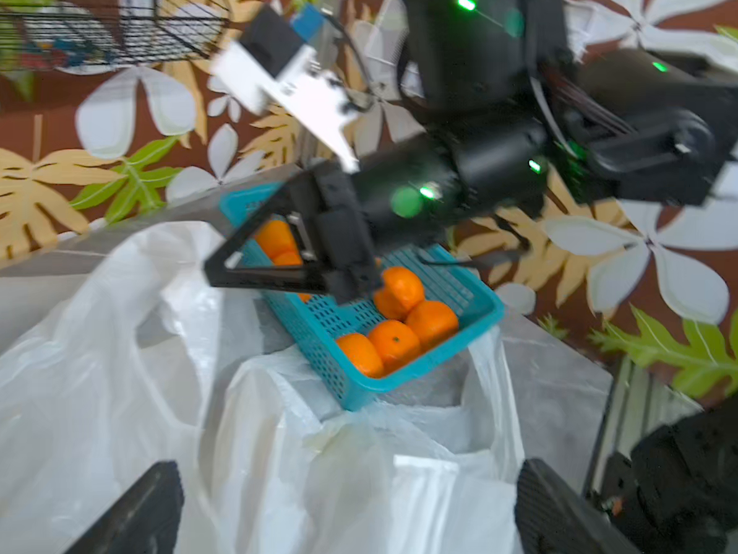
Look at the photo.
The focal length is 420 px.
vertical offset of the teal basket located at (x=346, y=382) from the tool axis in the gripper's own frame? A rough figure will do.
9 in down
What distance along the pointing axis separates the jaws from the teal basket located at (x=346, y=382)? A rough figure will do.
11 in
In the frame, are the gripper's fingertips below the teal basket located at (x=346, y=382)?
yes
